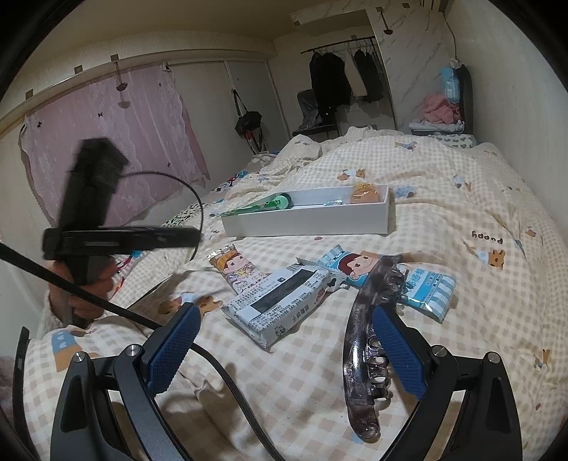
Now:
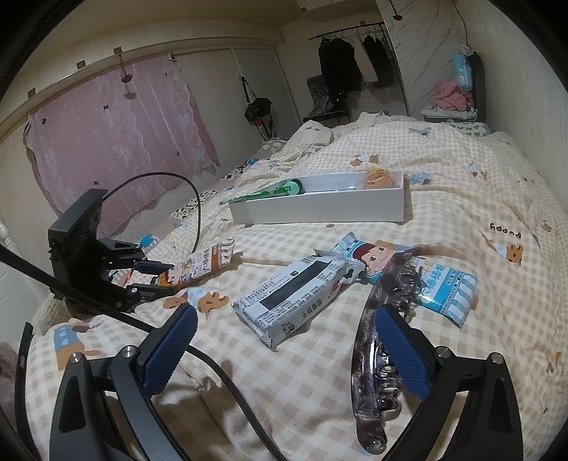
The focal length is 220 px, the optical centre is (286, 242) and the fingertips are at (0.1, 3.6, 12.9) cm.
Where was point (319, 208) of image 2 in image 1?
[307, 222]
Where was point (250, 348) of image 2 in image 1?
[244, 348]
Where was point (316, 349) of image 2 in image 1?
[305, 346]
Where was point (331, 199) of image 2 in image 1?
[319, 213]
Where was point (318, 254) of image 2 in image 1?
[300, 263]
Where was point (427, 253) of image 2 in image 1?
[408, 260]
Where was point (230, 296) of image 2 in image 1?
[224, 300]
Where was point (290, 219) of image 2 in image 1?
[279, 232]
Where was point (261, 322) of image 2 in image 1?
[255, 324]
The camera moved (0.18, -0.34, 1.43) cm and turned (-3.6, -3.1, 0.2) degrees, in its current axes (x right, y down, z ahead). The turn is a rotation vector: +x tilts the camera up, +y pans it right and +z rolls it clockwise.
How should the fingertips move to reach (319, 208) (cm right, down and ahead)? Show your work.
In image 1: (307, 222)
Lens distortion: small
Corrected for the turn = (307, 222) rotated by (3.6, 3.1, -0.2) degrees = (319, 208)
Parallax in x = 319 - 319 = 0 px, too small to triangulate
Estimated depth: about 27.4 cm
Right of the camera = (x - centre x) * depth / focal length = (319 - 286) * 27.4 / 220 = 4.1 cm
Down from the camera = (y - centre y) * depth / focal length = (208 - 242) * 27.4 / 220 = -4.2 cm
From the fingertips = (right, down, depth) - fingertips = (4.1, -4.2, 27.4) - (0.1, 3.6, 12.9) = (4.0, -7.8, 14.5) cm
Between the fingers? no
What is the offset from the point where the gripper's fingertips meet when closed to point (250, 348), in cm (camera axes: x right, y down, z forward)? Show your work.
In image 1: (244, 348)
Lens distortion: large, but it mostly cancels out here
Corrected for the turn = (244, 348) rotated by (3.6, 3.1, -0.2) degrees = (258, 331)
Parallax in y = 331 - 348 = -17 px
Pixels from centre = 331 - 242 = 89 px
Depth = (focal length * move down - pixels from centre * move ahead) / parallax = (220 * (-0.34) - 89 * 1.43) / (-17) = (-74.8 - 127.27) / (-17) = -202.07 / (-17) = 11.9 cm
Right of the camera: about -2.1 cm
Down from the camera: about 6.3 cm
From the fingertips = (right, down, depth) - fingertips = (-2.1, 6.3, 11.9) - (0.1, 3.6, 12.9) = (-2.2, 2.7, -1.0) cm
Between the fingers? no
